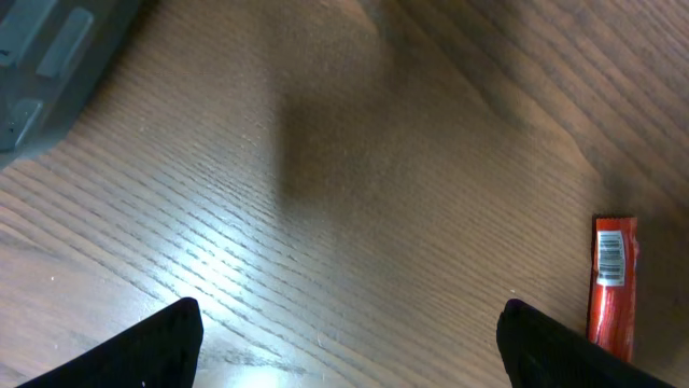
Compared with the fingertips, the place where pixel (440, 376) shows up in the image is lower.
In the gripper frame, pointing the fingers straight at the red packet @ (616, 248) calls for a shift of 0.167 m right and 0.052 m down.
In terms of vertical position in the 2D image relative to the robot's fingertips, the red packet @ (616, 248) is further up.
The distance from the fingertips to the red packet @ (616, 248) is 0.205 m.
